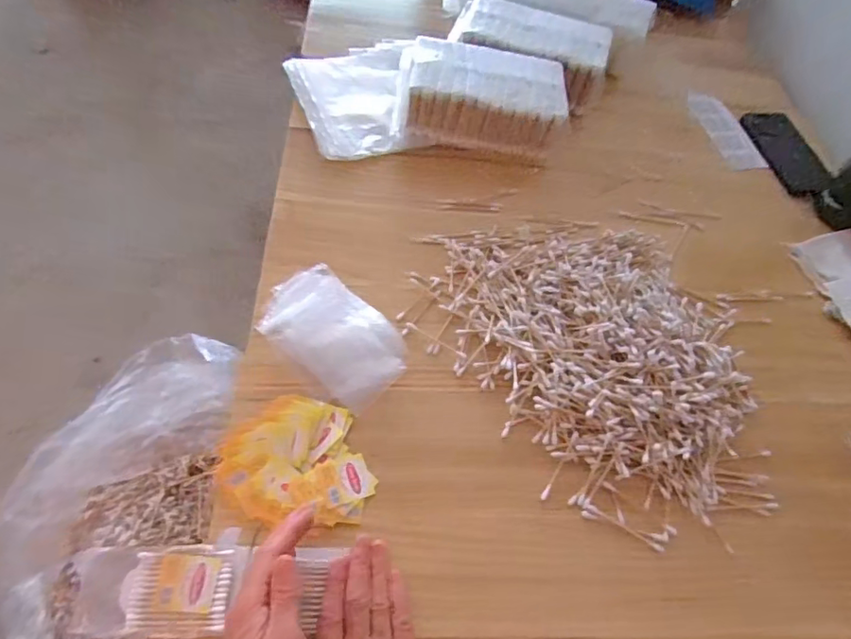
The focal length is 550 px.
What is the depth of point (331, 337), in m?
0.52
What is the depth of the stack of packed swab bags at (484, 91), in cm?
67.8
